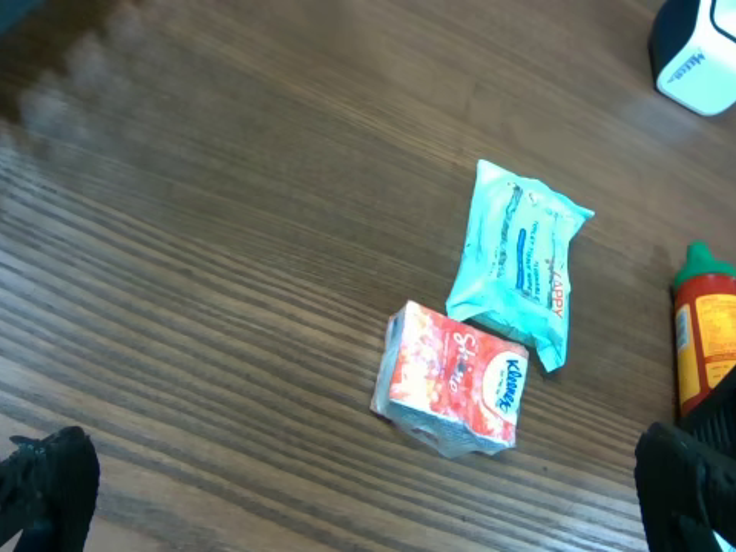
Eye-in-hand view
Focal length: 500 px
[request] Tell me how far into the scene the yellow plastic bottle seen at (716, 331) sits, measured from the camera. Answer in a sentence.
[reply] The yellow plastic bottle seen at (716, 331) sits about 0.309m away.
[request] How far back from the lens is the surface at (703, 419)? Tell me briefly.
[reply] Roughly 0.276m from the viewpoint.
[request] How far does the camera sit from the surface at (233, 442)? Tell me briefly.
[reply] Roughly 0.220m from the viewpoint.
